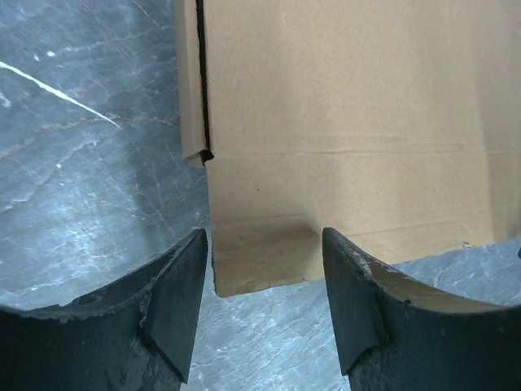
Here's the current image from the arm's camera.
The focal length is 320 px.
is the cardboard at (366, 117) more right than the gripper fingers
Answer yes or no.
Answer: Yes.
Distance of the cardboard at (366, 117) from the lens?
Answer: 16.3 centimeters.
